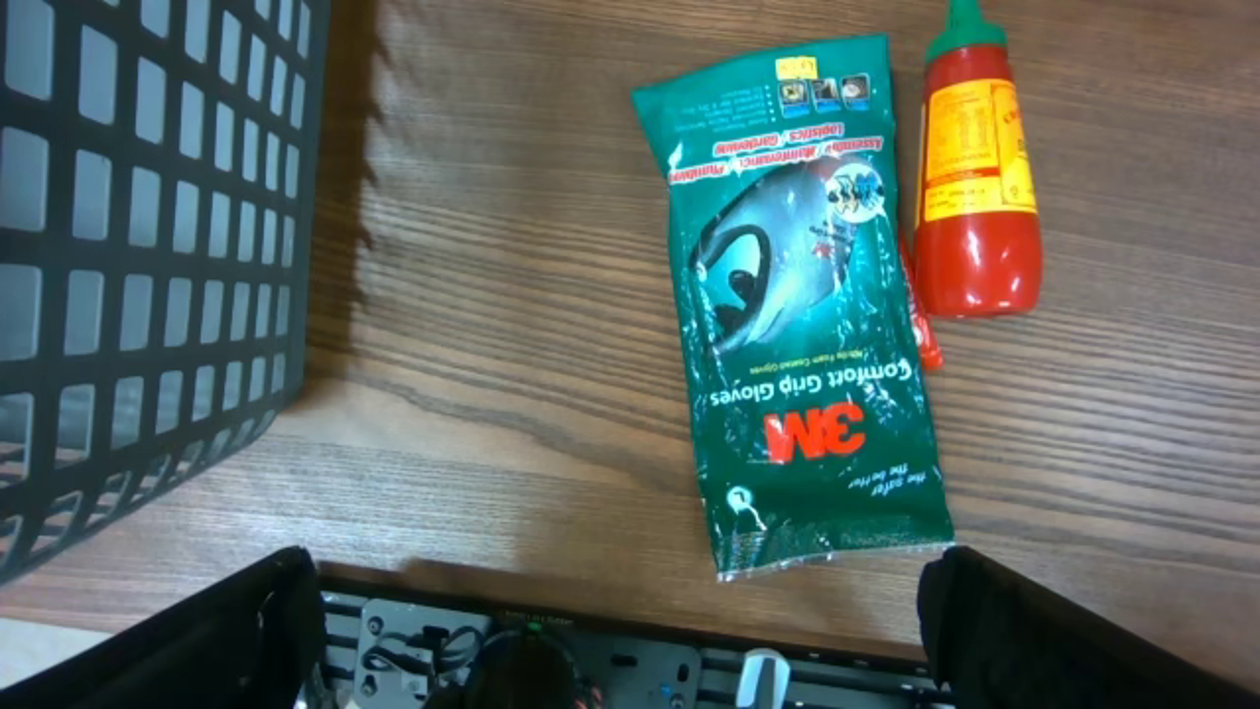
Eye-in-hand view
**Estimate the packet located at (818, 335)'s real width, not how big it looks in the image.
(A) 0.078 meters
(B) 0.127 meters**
B

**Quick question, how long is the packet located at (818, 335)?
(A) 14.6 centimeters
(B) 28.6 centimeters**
B

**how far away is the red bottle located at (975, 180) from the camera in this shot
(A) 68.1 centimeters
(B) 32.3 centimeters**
B

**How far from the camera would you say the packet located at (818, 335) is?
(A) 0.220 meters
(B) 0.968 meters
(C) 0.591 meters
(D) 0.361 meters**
D

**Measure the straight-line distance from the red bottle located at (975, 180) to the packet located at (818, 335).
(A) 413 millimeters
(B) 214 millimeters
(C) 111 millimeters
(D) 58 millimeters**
C

